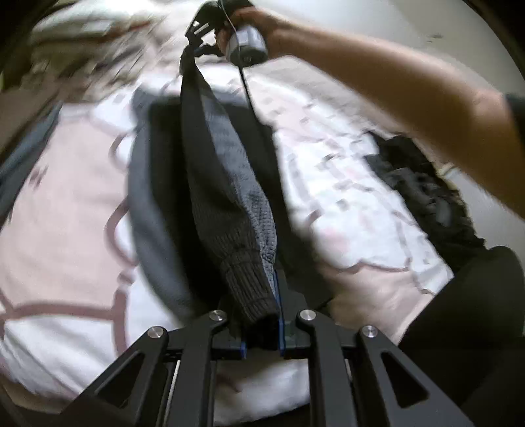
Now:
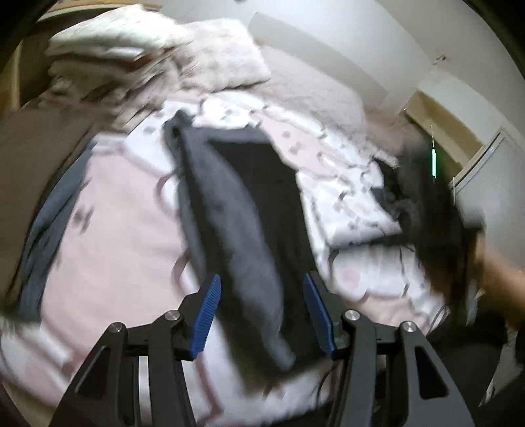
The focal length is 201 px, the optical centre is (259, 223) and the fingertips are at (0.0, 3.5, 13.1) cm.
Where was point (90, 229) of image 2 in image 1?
[41, 185]
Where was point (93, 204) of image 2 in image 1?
[48, 163]
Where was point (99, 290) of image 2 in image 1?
[36, 242]
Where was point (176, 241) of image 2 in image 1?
[119, 191]
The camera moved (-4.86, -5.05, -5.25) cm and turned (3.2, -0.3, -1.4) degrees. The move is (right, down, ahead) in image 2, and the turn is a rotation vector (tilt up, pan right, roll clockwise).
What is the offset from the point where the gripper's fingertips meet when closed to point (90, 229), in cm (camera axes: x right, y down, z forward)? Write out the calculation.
Same point in image 1: (41, 185)
Lens distortion: too large to triangulate
Depth by eye ≈ 18.1 cm
Right of the camera ≈ -20.9 cm
Down from the camera ≈ 0.7 cm
Offset = (right, down, depth) − fingertips = (-20.9, 0.7, 18.1) − (0.0, 3.5, 13.1) = (-20.9, -2.8, 5.0) cm
Between the fingers? no
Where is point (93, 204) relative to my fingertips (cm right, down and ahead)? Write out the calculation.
Same point in image 1: (48, 163)
Lens distortion: too large to triangulate
Depth by eye ≈ 19.9 cm
Right of the camera ≈ -22.3 cm
Down from the camera ≈ -2.5 cm
Offset = (right, down, depth) − fingertips = (-22.3, -2.5, 19.9) − (0.0, 3.5, 13.1) = (-22.3, -6.0, 6.8) cm
Between the fingers? no
